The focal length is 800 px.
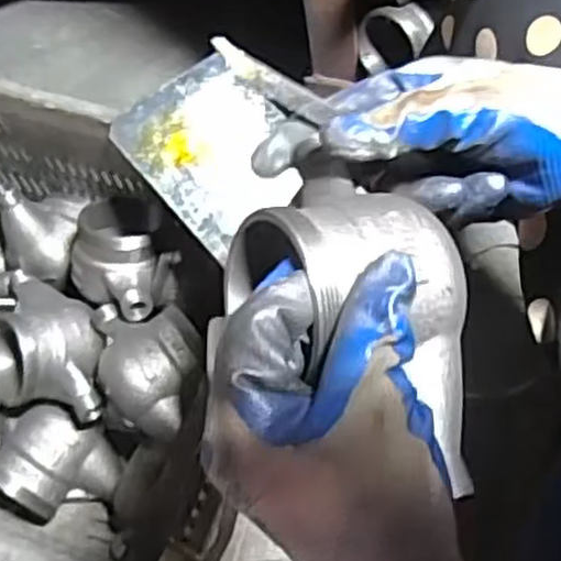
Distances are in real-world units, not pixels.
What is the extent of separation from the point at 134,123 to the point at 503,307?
436mm

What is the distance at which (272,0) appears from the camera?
0.998 metres

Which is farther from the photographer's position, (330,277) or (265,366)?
(330,277)

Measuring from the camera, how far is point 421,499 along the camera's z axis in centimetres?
25.9

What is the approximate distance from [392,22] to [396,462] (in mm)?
569

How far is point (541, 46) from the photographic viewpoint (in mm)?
464

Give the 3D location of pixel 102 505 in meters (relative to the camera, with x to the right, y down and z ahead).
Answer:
(-0.158, 0.200, 0.817)

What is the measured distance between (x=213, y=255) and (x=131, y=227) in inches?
7.67

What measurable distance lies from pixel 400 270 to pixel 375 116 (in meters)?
0.075

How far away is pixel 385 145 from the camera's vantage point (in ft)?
1.066

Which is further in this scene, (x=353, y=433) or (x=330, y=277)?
(x=330, y=277)

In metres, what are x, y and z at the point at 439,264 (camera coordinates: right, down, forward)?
(0.064, -0.007, 0.315)

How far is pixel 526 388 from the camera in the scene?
801 millimetres

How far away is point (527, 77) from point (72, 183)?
2.011 ft

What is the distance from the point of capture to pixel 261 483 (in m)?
0.265

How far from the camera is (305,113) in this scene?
1.215 ft

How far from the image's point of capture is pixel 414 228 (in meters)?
0.320

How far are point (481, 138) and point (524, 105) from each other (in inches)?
0.95

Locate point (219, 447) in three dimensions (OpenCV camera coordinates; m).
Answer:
(-0.017, 0.050, 0.269)

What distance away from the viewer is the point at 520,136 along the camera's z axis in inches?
13.03
